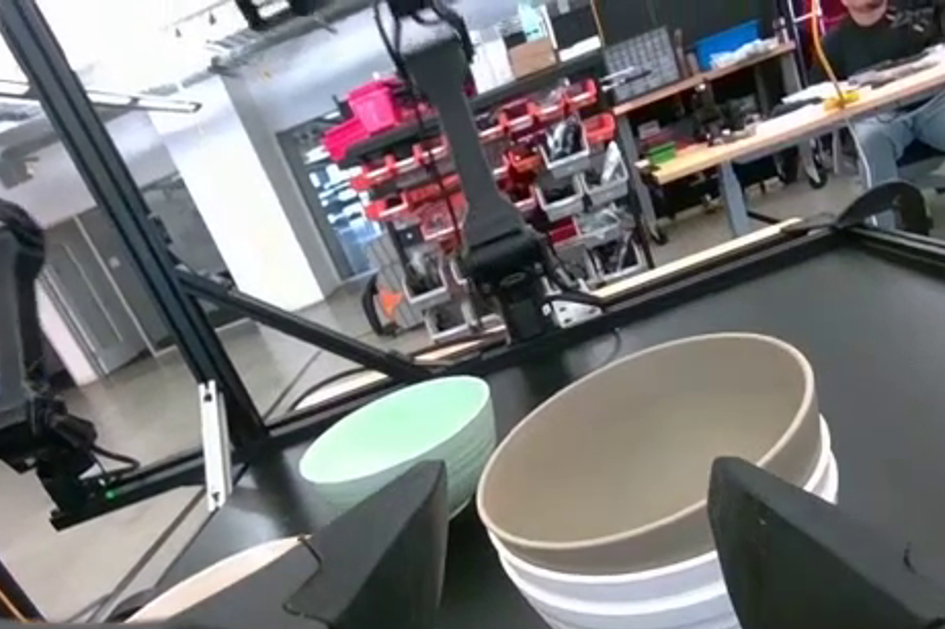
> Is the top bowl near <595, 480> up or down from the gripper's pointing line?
Go down.
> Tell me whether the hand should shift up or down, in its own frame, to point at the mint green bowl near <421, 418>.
You'd move down.
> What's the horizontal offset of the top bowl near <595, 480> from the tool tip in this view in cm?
From here, 3.0 centimetres right.
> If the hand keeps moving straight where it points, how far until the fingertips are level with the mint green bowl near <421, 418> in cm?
Around 36.2 centimetres to go.
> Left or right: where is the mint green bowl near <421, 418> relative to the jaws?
That's left.
